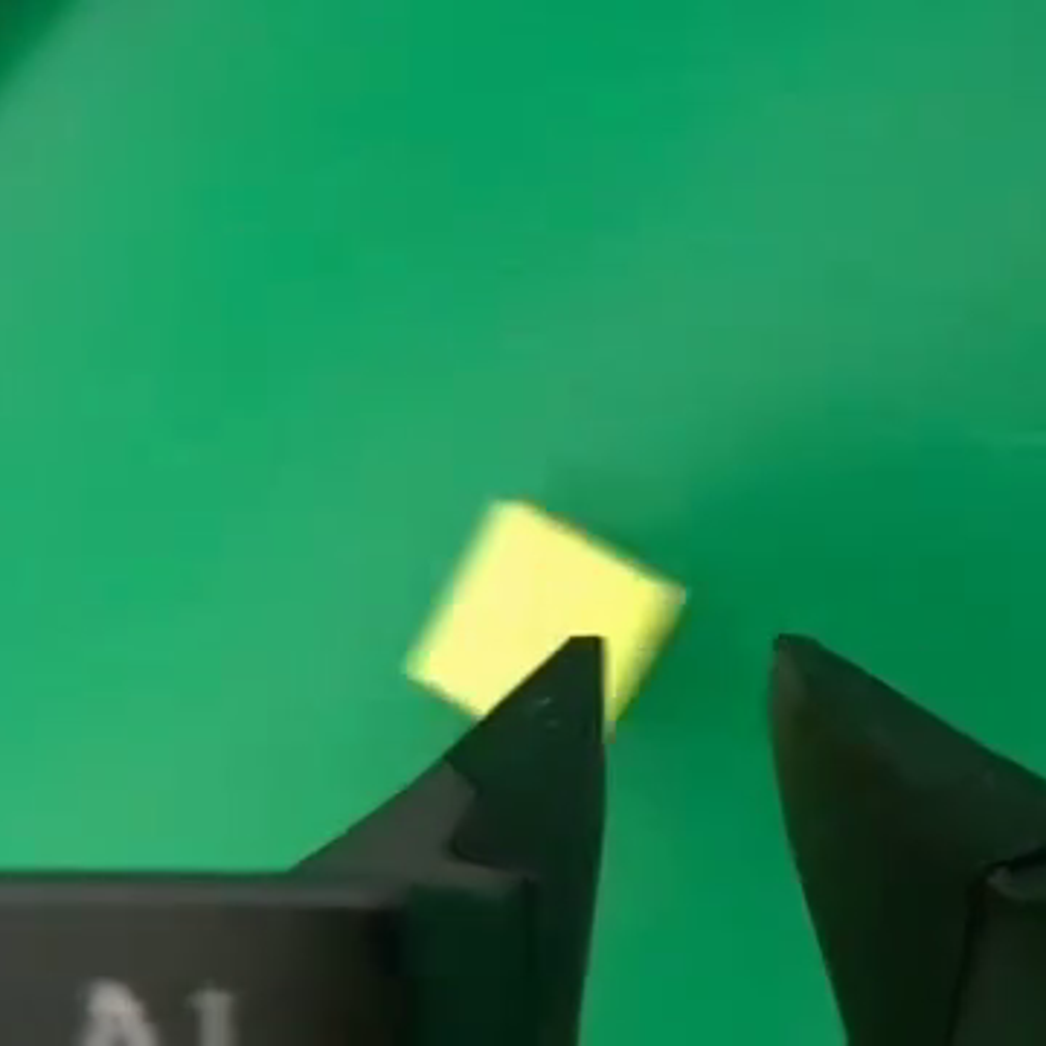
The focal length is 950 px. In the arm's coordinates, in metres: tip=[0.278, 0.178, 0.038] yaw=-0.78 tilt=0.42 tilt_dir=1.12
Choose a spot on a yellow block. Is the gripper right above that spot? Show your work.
Yellow block: pixel (544, 585)
Spot straight below the gripper: (699, 670)
Offset right in the image ≈ -0.020 m
Offset up in the image ≈ 0.013 m
Image right, in the arm's axes = (cos(yaw), sin(yaw)) = (cos(-0.78), sin(-0.78)) = (0.711, -0.703)
Image up, in the arm's axes = (-sin(yaw), cos(yaw)) = (0.703, 0.711)
Move = offset right × image right + offset up × image up = -0.020 × (0.711, -0.703) + 0.013 × (0.703, 0.711) = (-0.005, 0.023) m
Goal = tip + move = (0.278, 0.178) + (-0.005, 0.023) = (0.273, 0.201) m
Distance to move = √((-0.005)² + 0.023²) = 0.024 m
Lined up (within 0.02 m)? 0.024 ≥ 0.02, so no
